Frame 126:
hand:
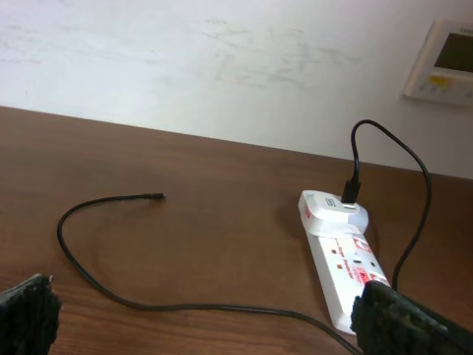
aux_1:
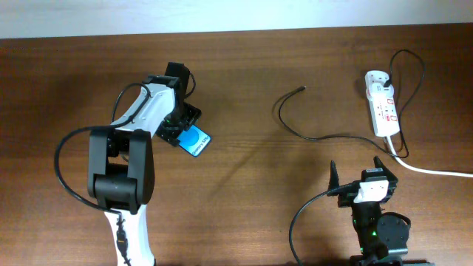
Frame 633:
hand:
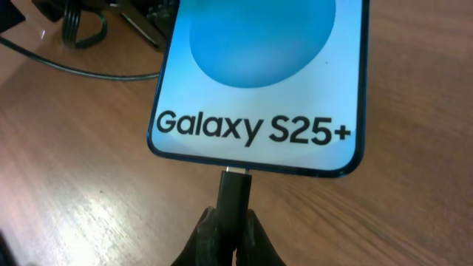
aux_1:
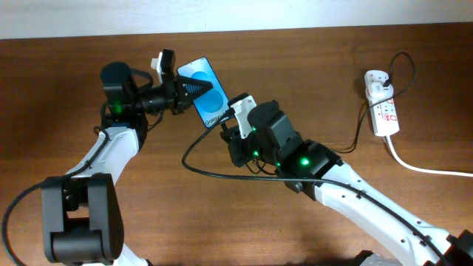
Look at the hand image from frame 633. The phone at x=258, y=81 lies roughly 5 centimeters from the fingertips.
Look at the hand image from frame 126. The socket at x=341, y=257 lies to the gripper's right.
